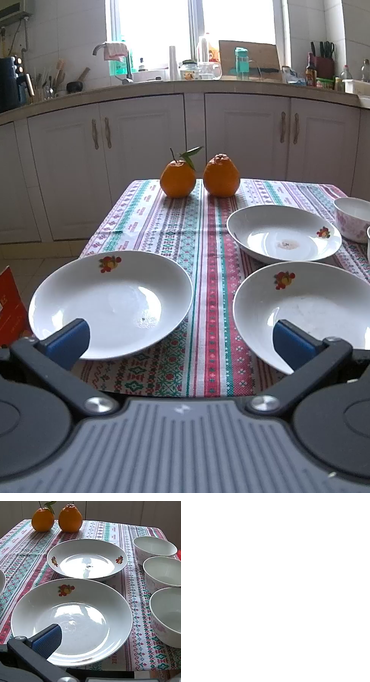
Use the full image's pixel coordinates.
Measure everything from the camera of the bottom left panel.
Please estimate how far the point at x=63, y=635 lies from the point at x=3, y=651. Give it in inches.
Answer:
8 inches
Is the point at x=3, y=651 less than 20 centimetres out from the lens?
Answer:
Yes
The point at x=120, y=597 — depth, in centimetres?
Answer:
31 centimetres
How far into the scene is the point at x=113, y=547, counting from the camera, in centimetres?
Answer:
46 centimetres
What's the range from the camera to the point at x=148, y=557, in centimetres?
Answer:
40 centimetres
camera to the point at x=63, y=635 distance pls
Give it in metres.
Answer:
0.28 metres
